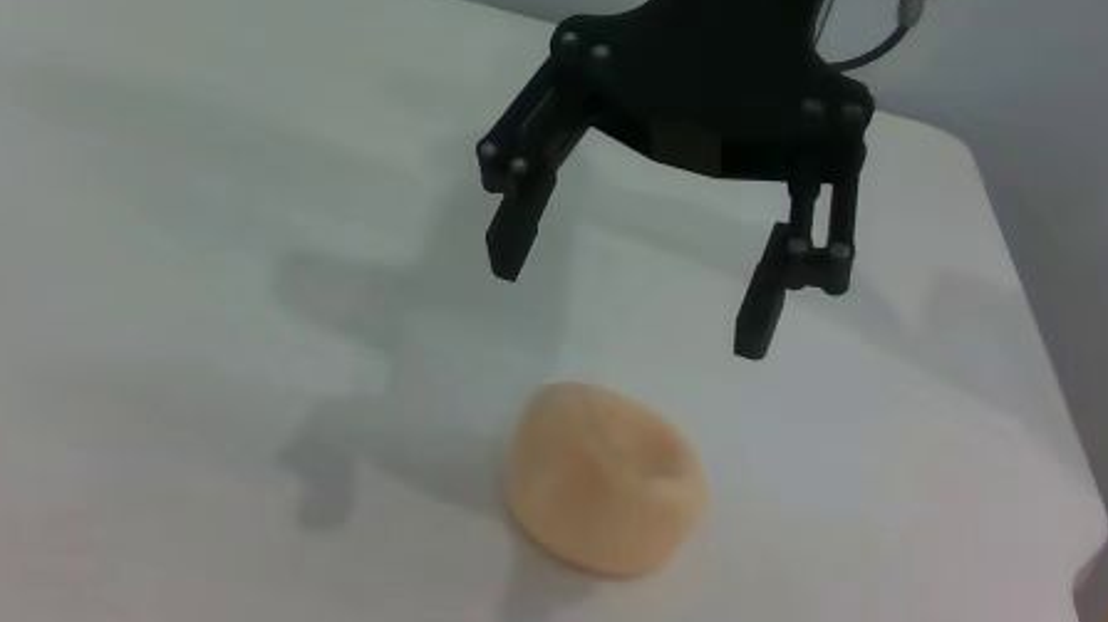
grip width for the pastry - 6 cm.
